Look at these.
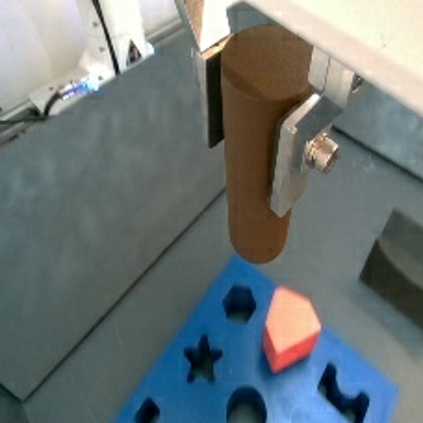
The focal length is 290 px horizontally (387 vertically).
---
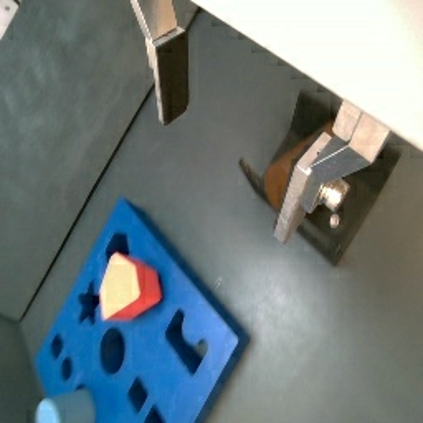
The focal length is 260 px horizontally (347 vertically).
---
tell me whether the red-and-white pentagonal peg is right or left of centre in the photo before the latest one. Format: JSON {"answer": "right"}
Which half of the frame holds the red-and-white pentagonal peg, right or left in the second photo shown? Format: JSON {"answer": "left"}
